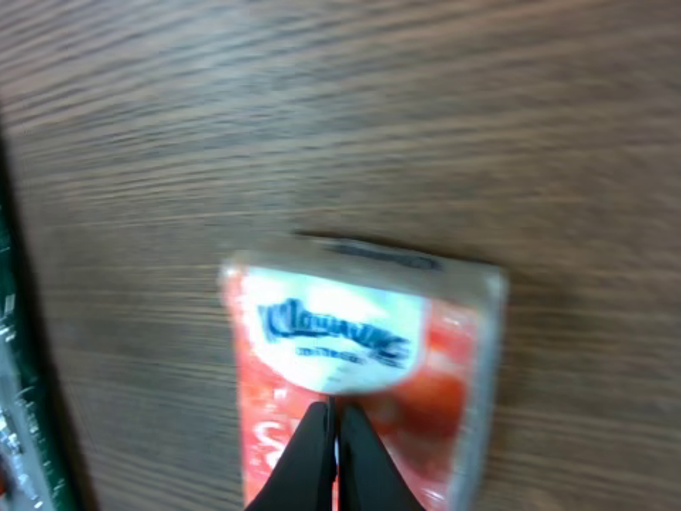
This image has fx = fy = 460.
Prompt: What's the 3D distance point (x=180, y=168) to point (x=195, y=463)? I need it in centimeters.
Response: Approx. 10.7 centimeters

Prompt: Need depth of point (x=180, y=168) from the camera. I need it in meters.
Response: Approx. 0.122 meters

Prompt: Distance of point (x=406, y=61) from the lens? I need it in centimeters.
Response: Approx. 9.0 centimeters

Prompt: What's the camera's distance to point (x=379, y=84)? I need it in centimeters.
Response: Approx. 9.4 centimeters

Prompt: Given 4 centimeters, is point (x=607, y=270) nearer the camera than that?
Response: No

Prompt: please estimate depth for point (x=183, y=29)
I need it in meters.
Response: Approx. 0.109 meters

